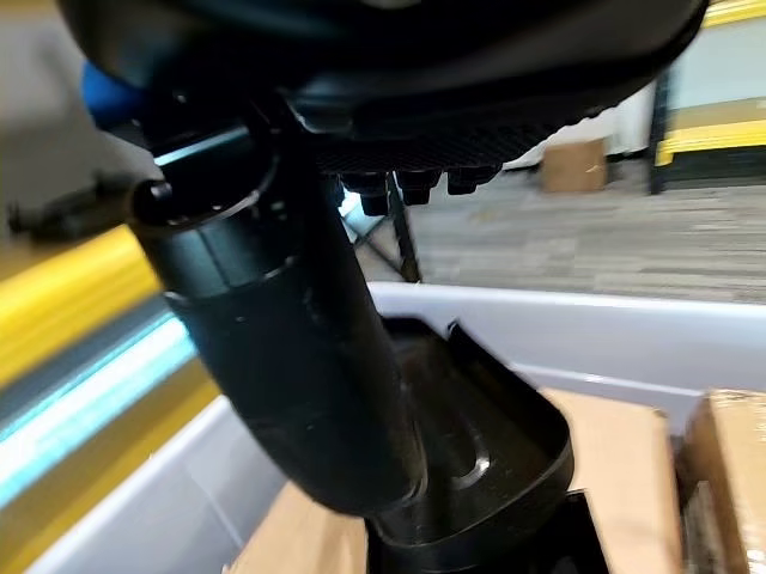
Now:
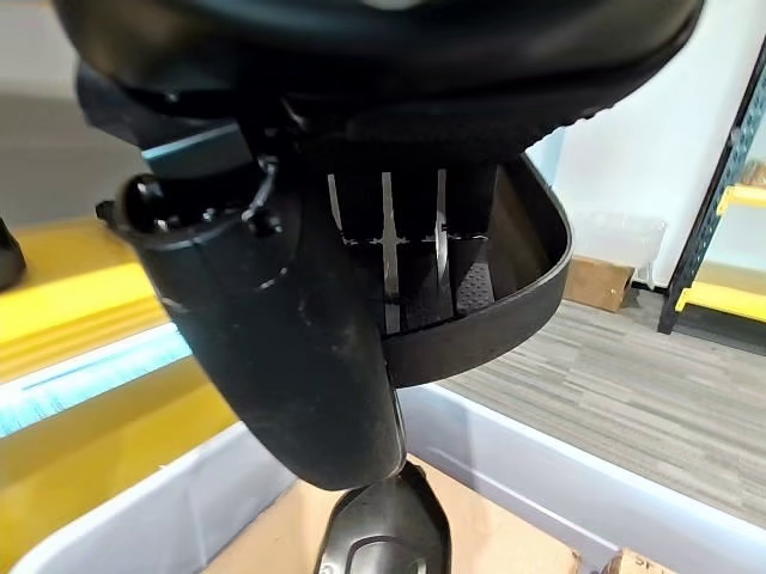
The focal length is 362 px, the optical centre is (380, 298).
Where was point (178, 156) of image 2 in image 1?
on the gripper
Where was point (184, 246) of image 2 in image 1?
on the gripper
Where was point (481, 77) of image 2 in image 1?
on the gripper
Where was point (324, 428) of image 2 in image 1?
on the gripper
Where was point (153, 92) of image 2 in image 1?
on the gripper
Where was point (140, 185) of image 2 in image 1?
on the gripper
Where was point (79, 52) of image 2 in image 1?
on the gripper
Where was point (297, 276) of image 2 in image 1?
on the gripper
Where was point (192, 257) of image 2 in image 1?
on the gripper
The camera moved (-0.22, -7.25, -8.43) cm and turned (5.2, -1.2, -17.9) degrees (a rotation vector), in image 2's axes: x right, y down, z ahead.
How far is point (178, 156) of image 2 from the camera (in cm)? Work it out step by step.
Match in image 1: it moves with the camera, so can't triangulate
Depth by eye ~ 5.0 cm
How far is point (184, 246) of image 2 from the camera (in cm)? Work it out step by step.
Match in image 1: it moves with the camera, so can't triangulate
Depth by eye ~ 4.8 cm
